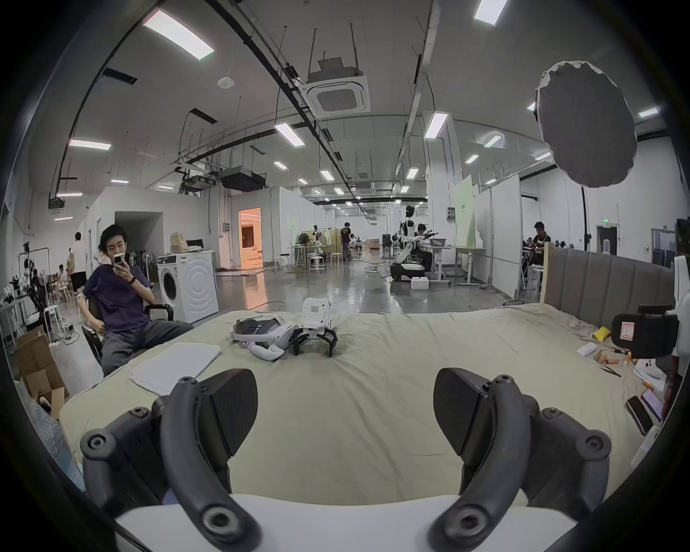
Along the camera's viewing axis, the spot at (520, 332) is 24.8 inches out.
In the comparison between the spot at (244, 351) and the spot at (427, 330), the closer to the camera is the spot at (244, 351).
The camera depth at the spot at (433, 342) is 27.1 inches.
